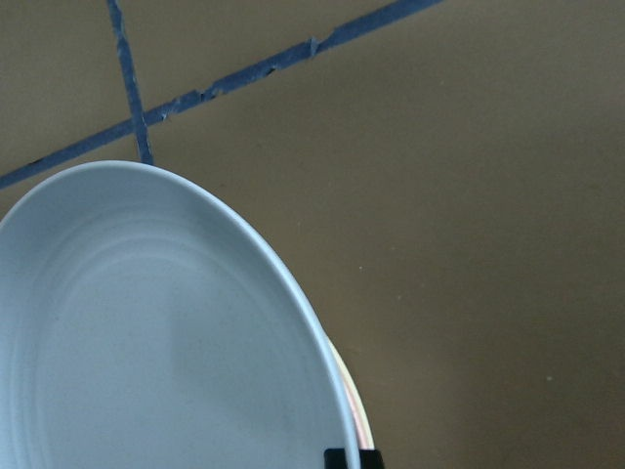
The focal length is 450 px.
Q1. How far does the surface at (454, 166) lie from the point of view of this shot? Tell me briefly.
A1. Somewhere near 21.9 centimeters.

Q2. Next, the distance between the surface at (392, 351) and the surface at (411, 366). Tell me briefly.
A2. Estimated: 1.2 centimeters.

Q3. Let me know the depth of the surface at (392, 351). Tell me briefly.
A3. Approximately 22.8 centimeters.

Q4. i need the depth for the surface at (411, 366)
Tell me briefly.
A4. 22.5 centimeters from the camera.

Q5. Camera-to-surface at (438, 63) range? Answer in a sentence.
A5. It's roughly 22.2 centimeters from the lens.

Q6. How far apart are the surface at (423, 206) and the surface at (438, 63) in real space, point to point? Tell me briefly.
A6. 7.0 centimeters or so.

